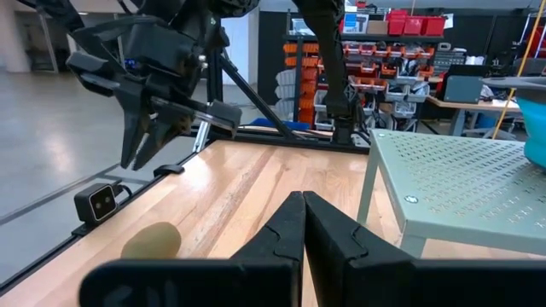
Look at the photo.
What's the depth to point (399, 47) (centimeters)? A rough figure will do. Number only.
213
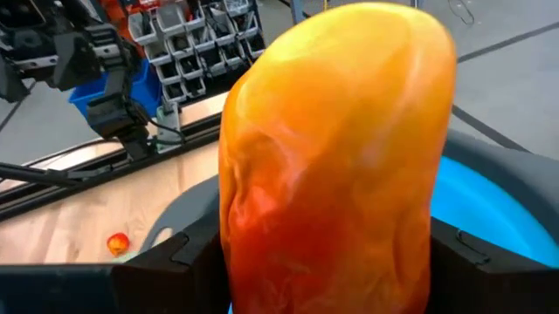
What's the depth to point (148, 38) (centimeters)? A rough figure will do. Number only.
189
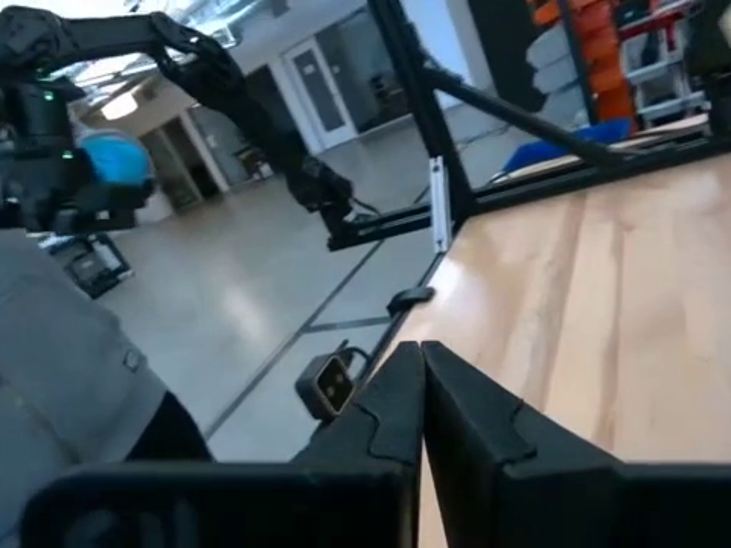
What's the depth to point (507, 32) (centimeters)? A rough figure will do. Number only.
367
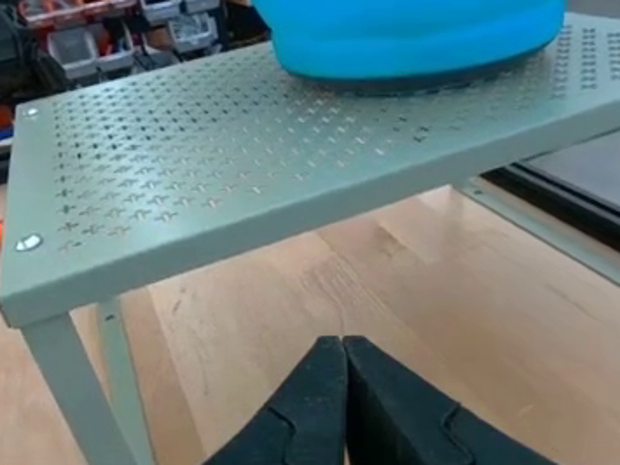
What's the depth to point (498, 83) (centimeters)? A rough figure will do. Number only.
25
